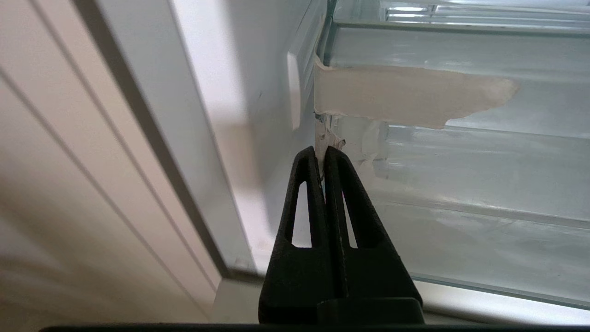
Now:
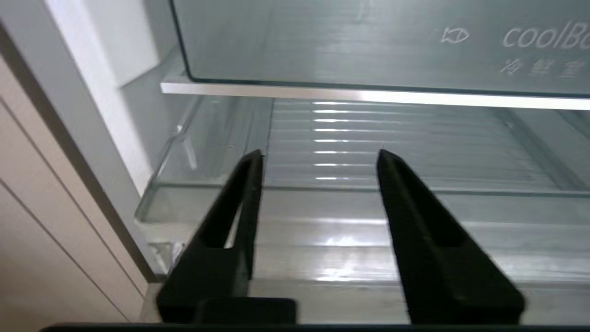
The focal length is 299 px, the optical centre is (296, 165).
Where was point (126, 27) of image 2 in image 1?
out of view
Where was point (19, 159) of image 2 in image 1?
[28, 78]
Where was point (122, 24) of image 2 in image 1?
out of view
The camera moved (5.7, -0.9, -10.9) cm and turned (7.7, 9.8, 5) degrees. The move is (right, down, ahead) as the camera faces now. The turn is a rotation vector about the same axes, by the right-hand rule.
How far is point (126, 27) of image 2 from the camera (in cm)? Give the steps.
In image 1: out of view, so can't triangulate
Estimated depth: about 18.8 cm
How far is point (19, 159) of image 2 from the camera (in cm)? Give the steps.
In image 1: (28, 78)
Lens distortion: small
Corrected for the turn = (28, 78) rotated by (-7.7, -9.8, -5) degrees = (-78, 137)
Shift in x = -78 - 19 = -97 px
Pixels from centre = -78 - 296 = -374 px
Depth = (focal length * move right - pixels from centre * move ahead) / shift = (299 * 5.7 - (-374) * (-10.9)) / (-97) = (1704.3 - 4076.6) / (-97) = -2372.3 / (-97) = 24.5 cm
